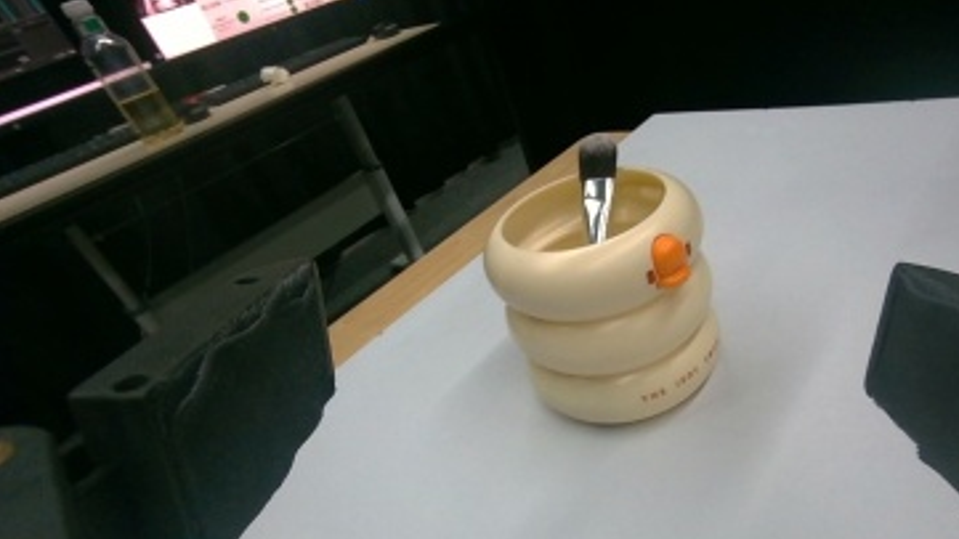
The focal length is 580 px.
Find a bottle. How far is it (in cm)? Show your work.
Location: (110, 57)
Endpoints: (102, 81), (137, 57)
Size in the image = sqrt((137 - 102)^2 + (81 - 57)^2) = 42 px
Physical size ≈ 7.4 cm
Depth = focal length * physical size / size in the image = 580 * 7.4 / 42 = 102.2 cm
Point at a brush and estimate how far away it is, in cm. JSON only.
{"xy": [599, 147], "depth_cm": 29.1}
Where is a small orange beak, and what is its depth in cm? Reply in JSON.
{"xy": [668, 248], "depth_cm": 23.0}
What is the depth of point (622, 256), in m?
0.231
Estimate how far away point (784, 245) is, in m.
0.371
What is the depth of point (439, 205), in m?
2.506
